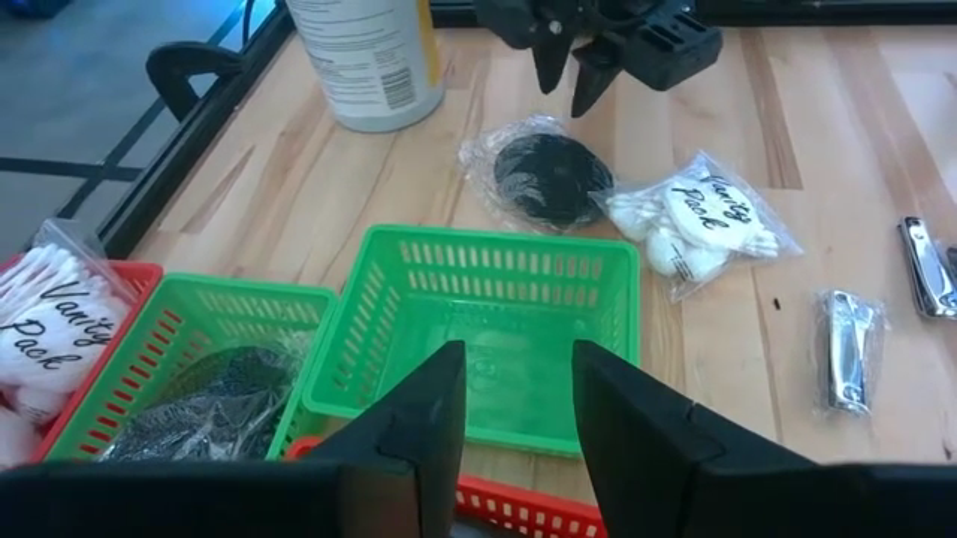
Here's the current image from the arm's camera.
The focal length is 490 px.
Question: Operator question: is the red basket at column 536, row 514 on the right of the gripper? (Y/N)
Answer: Y

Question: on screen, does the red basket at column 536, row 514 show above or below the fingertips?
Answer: In the photo, the red basket at column 536, row 514 is below the fingertips.

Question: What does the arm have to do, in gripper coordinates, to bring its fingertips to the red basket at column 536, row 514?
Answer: You'd move 0.5 in right, 4.1 in down and 2.2 in forward.

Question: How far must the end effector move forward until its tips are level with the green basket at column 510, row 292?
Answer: It's 7.1 in.

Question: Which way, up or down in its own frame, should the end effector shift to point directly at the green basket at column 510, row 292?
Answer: Move the gripper down.

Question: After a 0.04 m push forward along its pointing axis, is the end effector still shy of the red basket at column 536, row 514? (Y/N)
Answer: Y

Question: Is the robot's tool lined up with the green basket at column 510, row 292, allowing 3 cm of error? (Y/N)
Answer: N

